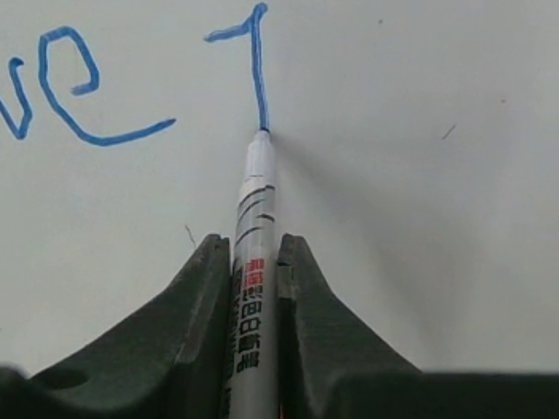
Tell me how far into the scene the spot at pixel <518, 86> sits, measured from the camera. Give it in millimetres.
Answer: 178 mm
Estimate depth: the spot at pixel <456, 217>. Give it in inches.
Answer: 7.9 in
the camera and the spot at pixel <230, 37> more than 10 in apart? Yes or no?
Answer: no
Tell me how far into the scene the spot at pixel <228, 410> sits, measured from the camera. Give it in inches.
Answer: 3.9 in
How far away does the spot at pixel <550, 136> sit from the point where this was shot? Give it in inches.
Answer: 7.2 in
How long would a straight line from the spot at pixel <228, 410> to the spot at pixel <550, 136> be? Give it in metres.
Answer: 0.126 m
